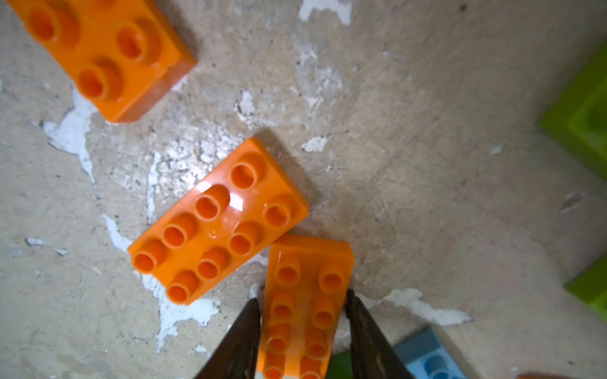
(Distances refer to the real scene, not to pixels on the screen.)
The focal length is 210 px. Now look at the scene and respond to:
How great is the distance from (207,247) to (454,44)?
10.5 cm

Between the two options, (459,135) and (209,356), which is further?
(209,356)

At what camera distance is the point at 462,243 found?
0.287 feet

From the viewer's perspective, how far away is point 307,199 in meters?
0.083

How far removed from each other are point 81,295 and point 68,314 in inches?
0.58

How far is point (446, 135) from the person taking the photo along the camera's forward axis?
0.075 meters

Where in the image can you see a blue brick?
[426,357]

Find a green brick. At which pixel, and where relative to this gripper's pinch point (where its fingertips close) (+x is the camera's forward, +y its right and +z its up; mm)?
[338, 365], offset (7, 17, -29)

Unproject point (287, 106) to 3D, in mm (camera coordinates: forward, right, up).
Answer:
(74, -5, 26)

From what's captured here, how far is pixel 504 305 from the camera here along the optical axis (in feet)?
0.316

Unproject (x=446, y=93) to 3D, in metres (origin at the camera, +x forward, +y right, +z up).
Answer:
(0.071, 0.049, 0.030)

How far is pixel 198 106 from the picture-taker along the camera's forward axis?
2.92 inches

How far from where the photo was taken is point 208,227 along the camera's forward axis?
77 millimetres

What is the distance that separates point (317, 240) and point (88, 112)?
94 millimetres

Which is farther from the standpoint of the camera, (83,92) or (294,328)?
(294,328)

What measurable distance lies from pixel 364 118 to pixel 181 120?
64 millimetres

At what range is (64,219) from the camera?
8.8cm

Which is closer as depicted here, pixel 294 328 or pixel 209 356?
pixel 294 328

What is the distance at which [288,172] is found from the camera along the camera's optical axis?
8.0 centimetres
